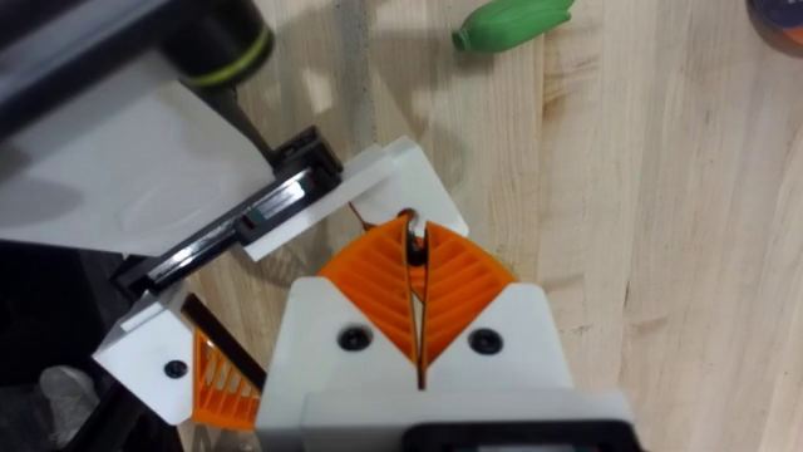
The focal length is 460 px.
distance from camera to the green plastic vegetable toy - 325 millimetres
